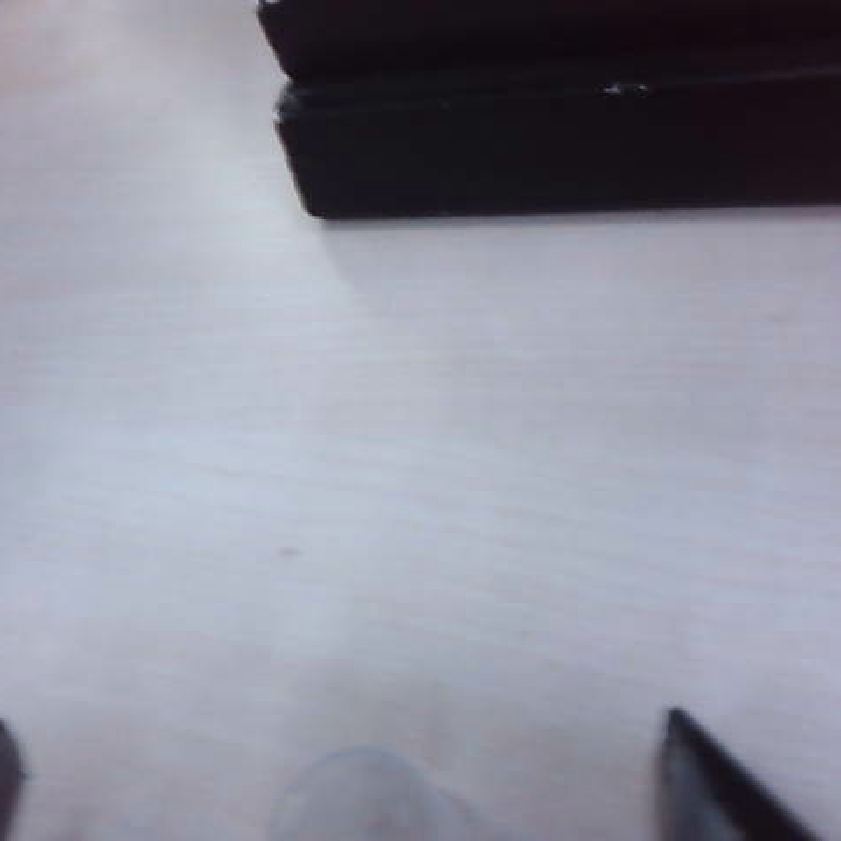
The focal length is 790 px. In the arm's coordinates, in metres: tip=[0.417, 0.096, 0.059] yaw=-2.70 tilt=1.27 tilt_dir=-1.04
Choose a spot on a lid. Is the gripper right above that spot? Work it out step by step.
Lid: pixel (361, 798)
Where the gripper would land: (395, 783)
Offset right in the picture ≈ -0.004 m
Offset up in the picture ≈ -0.001 m
Picture right, in the arm's axes = (cos(yaw), sin(yaw)) = (cos(-2.70), sin(-2.70)) = (-0.904, -0.427)
Picture up, in the arm's axes = (-sin(yaw), cos(yaw)) = (0.427, -0.904)
Move = offset right × picture right + offset up × picture up = -0.004 × (-0.904, -0.427) + (-0.001) × (0.427, -0.904) = (0.003, 0.003) m
Goal = tip + move = (0.417, 0.096) + (0.003, 0.003) = (0.420, 0.099) m
Length of the move = √(0.003² + 0.003²) = 0.004 m
Lined up (within 0.02 m)? 0.004 < 0.02, so yes
